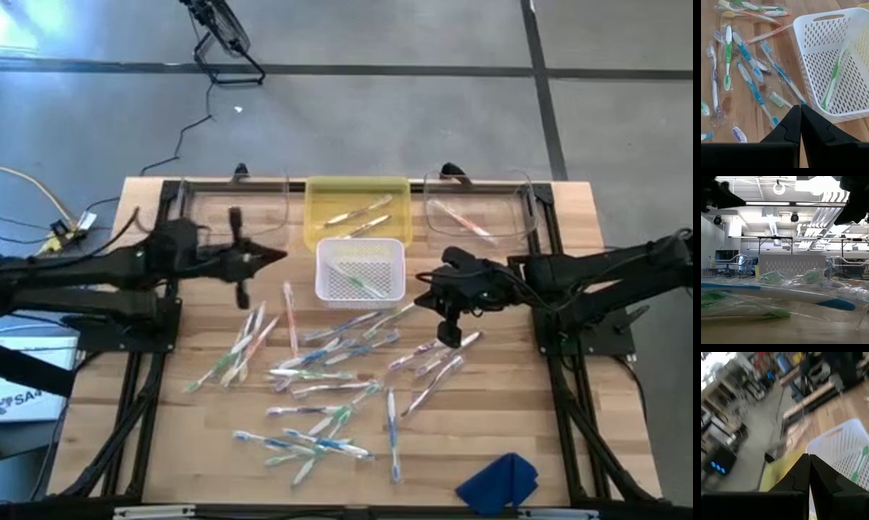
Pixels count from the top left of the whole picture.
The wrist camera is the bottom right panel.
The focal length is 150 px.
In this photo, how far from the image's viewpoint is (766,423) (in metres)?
4.228

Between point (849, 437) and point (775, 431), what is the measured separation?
3.076m

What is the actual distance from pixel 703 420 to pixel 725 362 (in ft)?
7.989

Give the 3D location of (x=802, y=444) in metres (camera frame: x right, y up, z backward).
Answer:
(0.070, -0.035, -0.576)

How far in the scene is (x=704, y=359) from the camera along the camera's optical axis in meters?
5.051

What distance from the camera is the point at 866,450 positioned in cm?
35.8

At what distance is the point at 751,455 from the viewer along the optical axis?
136.31 inches

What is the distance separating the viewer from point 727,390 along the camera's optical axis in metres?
5.599

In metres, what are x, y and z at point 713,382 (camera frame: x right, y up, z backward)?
(-2.408, 1.806, -5.295)

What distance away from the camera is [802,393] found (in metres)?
1.911

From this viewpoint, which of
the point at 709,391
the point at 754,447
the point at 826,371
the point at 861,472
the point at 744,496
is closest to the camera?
the point at 744,496

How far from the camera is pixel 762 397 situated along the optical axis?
614.8 cm

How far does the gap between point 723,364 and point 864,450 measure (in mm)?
6018

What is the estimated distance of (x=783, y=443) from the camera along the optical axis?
68.4 cm

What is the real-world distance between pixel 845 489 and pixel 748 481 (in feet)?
9.453

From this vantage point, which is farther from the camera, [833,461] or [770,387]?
[770,387]

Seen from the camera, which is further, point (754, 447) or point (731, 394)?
point (731, 394)
